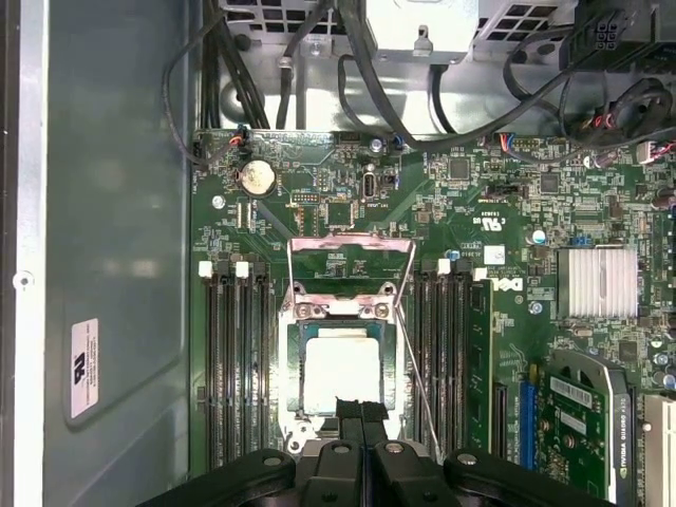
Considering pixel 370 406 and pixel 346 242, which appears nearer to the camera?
pixel 370 406

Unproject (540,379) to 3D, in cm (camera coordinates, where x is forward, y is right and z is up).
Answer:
(24.5, 12.0, -7.1)

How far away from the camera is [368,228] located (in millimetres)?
257

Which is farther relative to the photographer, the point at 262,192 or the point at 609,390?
the point at 262,192

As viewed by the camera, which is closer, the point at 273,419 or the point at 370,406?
the point at 370,406

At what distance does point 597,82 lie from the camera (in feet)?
0.906

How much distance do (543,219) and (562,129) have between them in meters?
0.055

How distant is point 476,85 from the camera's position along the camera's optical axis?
0.902 ft

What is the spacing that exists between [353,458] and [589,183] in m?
0.245

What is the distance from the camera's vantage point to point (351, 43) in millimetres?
186

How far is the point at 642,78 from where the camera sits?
0.854ft

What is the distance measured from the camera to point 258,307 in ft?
0.823

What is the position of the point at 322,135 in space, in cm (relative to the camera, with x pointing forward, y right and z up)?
(25.7, -0.8, 7.6)

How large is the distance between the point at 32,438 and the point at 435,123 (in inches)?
10.14

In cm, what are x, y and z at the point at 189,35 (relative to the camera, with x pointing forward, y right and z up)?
(24.7, -8.7, 13.3)

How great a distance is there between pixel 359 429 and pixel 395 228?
0.485 feet

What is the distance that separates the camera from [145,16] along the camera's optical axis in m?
0.186

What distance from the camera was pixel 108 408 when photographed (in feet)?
0.517

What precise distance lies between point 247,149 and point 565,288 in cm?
21.2

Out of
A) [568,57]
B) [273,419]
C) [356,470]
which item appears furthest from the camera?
[273,419]

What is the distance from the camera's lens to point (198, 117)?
0.266 meters

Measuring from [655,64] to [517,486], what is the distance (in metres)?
0.224

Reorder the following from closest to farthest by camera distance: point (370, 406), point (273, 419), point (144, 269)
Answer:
point (370, 406) < point (144, 269) < point (273, 419)
